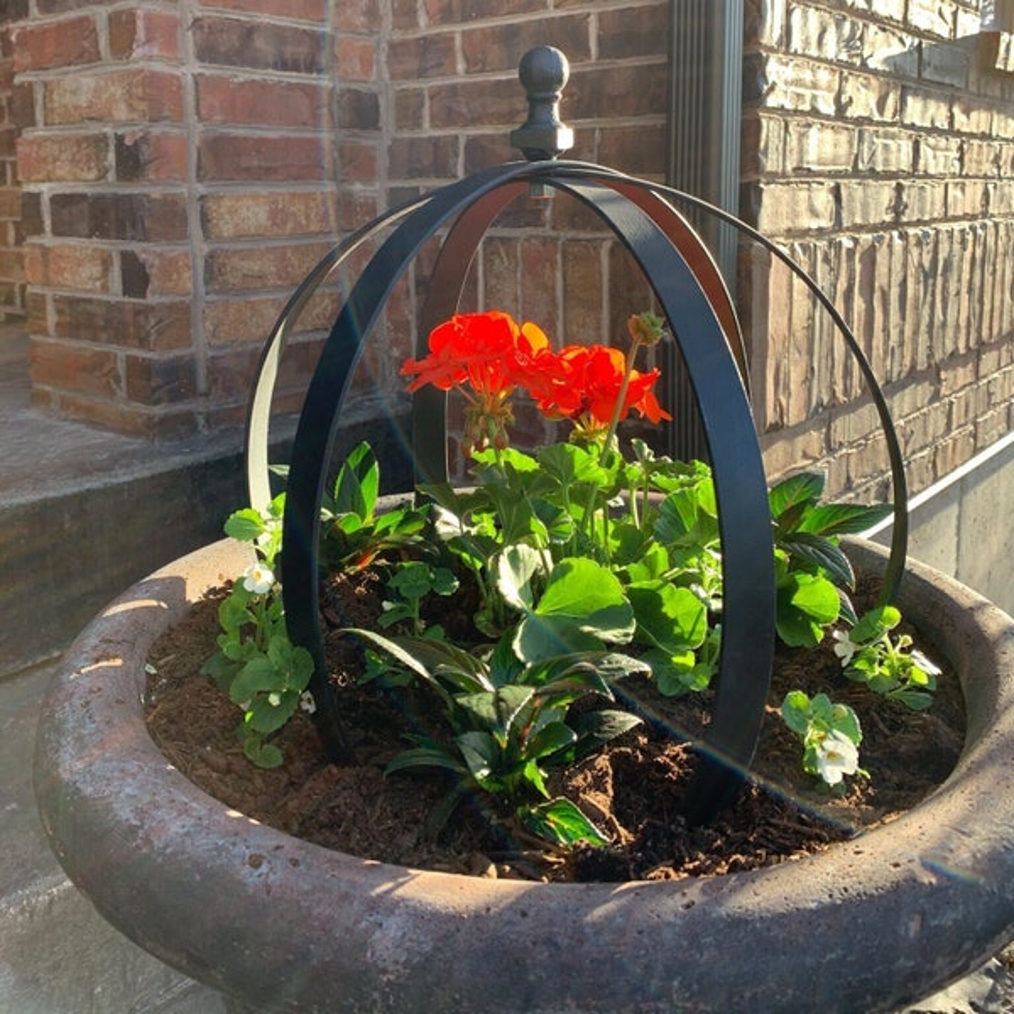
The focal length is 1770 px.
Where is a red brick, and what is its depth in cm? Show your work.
Position in the image: (114, 97)
Opposite edges: (44, 100), (181, 93)
Apparent size = √((181 − 44)² + (100 − 93)²) = 137 px
Physical size ≈ 16.5 cm
Depth = focal length × physical size / apparent size = 1770 × 16.5 / 137 = 213.2 cm
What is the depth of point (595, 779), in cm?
140.3
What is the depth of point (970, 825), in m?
1.253
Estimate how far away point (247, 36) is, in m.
2.191
